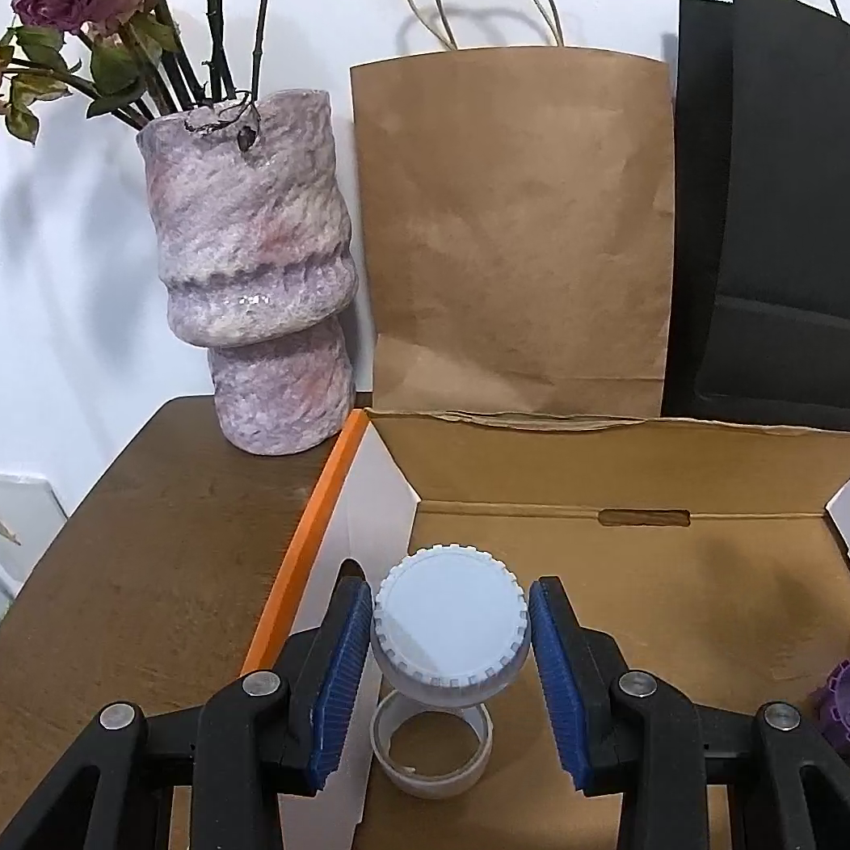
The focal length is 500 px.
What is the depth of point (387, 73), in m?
0.241
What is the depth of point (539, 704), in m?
0.192
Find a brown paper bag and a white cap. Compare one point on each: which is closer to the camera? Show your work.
Brown paper bag: pixel (516, 178), depth ≈ 26.0 cm
White cap: pixel (449, 609), depth ≈ 10.8 cm
Comparison: 10.8 < 26.0
Closer: white cap
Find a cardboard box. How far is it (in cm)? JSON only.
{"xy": [704, 544], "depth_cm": 25.9}
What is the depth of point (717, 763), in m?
0.059
